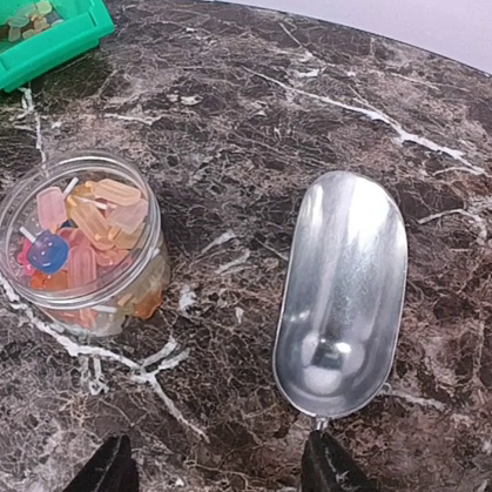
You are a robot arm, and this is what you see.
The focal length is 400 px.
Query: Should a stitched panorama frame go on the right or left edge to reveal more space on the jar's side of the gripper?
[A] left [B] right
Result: A
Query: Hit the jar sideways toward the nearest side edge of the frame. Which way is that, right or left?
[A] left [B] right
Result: A
